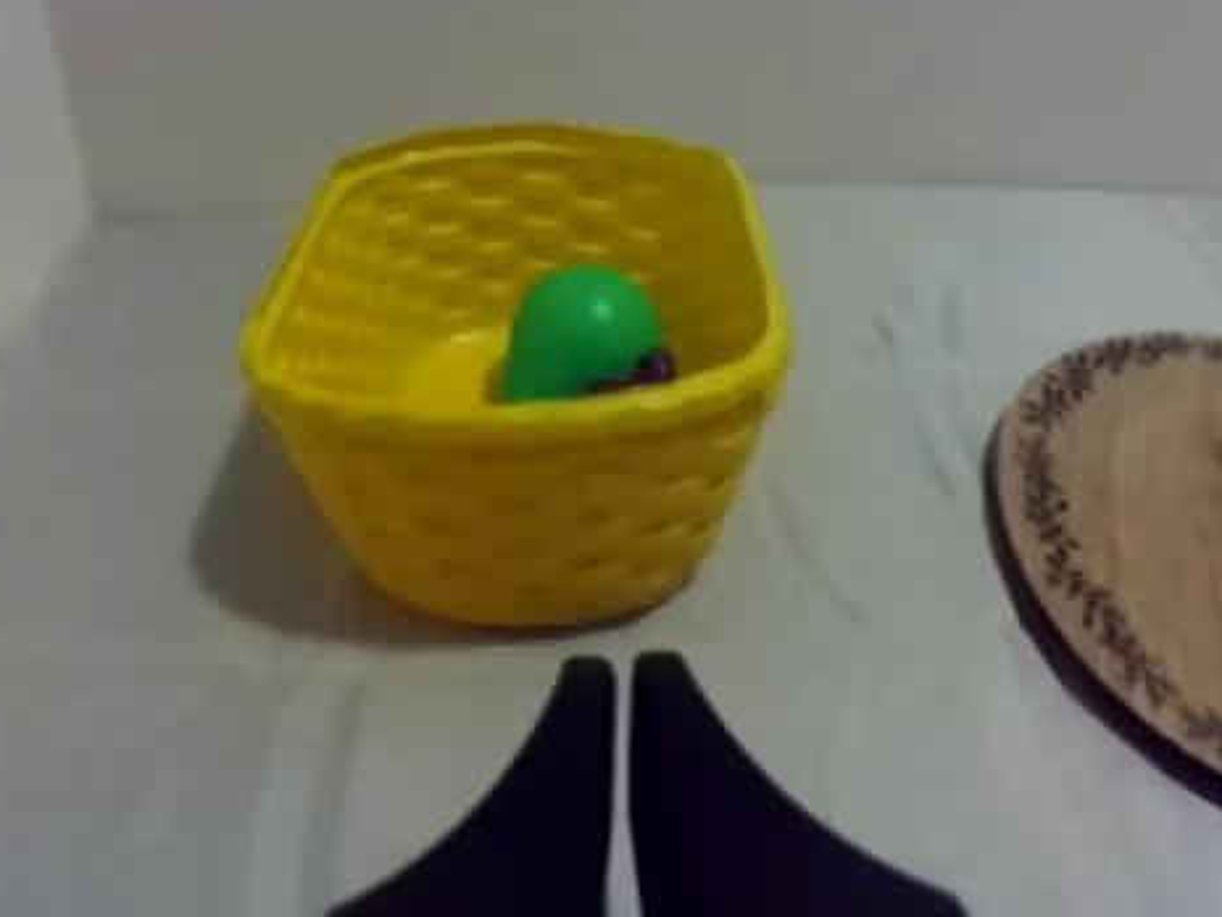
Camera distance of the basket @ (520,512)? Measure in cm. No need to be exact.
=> 33
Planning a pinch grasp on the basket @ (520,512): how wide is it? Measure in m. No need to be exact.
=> 0.17
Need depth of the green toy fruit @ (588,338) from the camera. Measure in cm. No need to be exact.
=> 42
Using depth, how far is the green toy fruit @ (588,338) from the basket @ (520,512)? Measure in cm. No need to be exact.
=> 12
